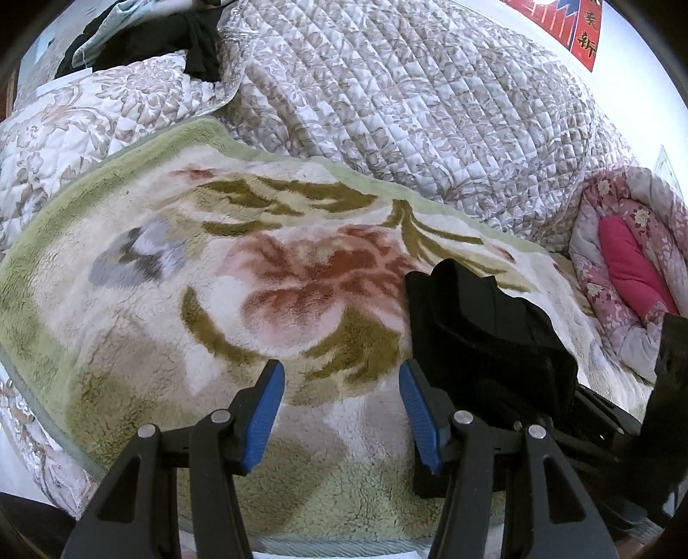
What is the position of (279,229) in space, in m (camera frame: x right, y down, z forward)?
(-0.063, -0.069, 0.267)

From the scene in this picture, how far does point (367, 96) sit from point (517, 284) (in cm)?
40.2

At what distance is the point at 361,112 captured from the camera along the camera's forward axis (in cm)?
38.7

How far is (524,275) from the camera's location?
35.8 cm

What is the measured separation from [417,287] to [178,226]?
220 mm

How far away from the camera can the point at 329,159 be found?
428 millimetres

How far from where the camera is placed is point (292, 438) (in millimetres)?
131

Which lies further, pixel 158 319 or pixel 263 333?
pixel 263 333

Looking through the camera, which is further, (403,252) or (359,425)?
(403,252)

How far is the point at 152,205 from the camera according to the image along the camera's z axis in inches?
8.34

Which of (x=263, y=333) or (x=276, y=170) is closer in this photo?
(x=263, y=333)

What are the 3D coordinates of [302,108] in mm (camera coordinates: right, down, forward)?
(-66, -326, 374)

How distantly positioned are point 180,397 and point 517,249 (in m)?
0.558

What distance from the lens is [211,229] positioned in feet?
0.682

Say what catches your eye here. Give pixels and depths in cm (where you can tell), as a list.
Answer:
- bulky quilted cover (409, 107): 38.6 cm
- pink flowered quilt (623, 267)
- black pants (481, 336)
- floral fleece blanket (180, 326): 15.2 cm

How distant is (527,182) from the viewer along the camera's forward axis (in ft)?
1.403

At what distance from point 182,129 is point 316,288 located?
306 millimetres

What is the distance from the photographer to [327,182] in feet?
1.155
